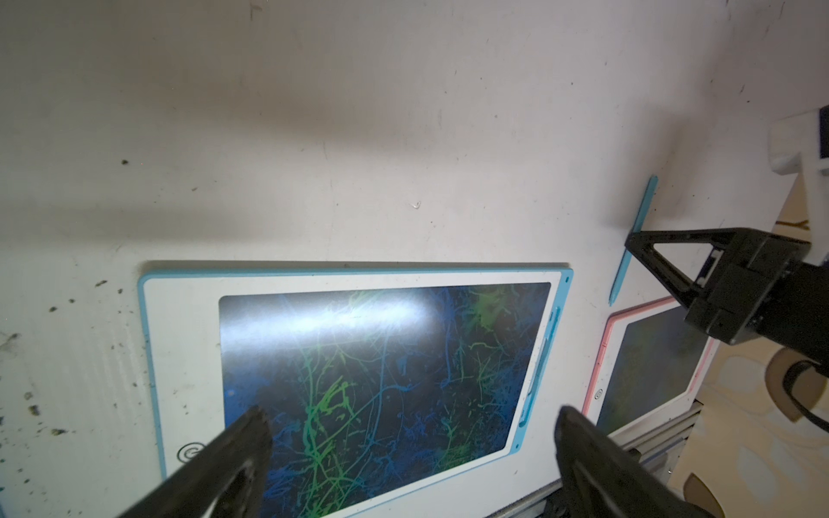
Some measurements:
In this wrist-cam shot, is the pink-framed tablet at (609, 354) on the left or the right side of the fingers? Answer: right
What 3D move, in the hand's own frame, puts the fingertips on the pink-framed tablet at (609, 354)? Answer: 9 inches right, 6 inches down, 7 inches forward
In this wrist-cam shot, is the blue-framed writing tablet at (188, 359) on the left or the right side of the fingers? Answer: left
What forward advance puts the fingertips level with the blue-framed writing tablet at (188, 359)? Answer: about 2 inches
